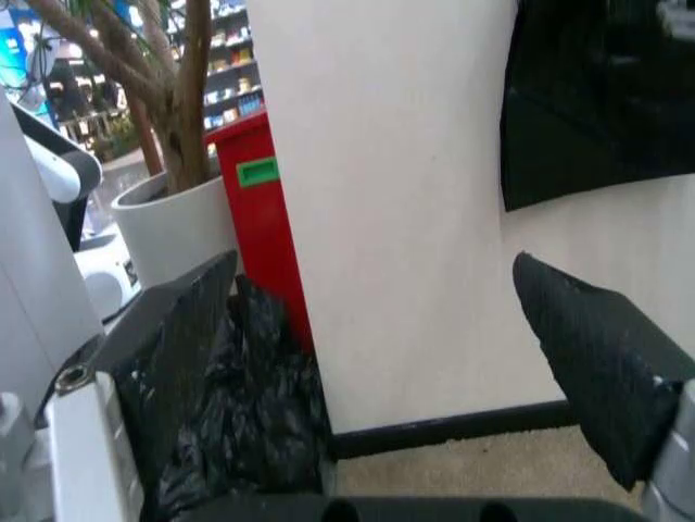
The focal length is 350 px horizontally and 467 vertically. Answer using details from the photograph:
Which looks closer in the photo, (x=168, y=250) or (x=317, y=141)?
(x=317, y=141)

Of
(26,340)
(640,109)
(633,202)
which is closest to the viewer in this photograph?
(640,109)

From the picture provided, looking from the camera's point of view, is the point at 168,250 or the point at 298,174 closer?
the point at 298,174

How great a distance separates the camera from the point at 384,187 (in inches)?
24.87

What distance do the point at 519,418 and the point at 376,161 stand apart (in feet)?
1.748

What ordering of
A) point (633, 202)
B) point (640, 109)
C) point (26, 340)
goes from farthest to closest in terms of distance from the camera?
point (26, 340) → point (633, 202) → point (640, 109)

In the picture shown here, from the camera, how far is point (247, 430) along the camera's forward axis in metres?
0.643

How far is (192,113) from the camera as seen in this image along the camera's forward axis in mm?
929

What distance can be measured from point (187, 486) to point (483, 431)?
61.1cm

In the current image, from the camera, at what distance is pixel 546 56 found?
50.7cm

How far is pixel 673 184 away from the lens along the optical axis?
1.976 feet

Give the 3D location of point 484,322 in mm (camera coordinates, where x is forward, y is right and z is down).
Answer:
(706, 281, 93)

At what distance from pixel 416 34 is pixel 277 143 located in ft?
0.869

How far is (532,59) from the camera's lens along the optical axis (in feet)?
1.668

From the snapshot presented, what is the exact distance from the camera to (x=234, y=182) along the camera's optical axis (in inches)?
30.98

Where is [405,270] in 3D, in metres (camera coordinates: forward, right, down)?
(0.680, 0.116, 0.014)

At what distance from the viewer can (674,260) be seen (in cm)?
64.5

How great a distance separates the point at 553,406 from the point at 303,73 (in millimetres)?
723

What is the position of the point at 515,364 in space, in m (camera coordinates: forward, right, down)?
(0.735, 0.357, 0.164)

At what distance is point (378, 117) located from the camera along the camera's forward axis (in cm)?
59.6

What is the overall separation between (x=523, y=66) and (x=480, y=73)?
0.070 metres

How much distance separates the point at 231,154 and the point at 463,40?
1.619 ft

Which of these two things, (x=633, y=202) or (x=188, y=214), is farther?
(x=188, y=214)
